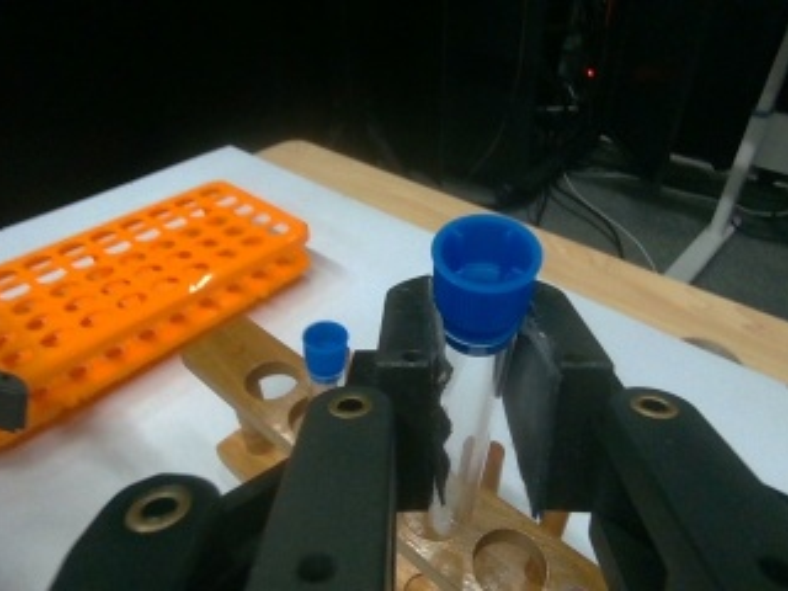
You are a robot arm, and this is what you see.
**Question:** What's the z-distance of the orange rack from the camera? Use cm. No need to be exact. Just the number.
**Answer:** 32

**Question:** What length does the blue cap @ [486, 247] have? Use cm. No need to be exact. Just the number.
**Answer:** 2

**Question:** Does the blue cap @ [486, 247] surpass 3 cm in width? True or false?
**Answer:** false

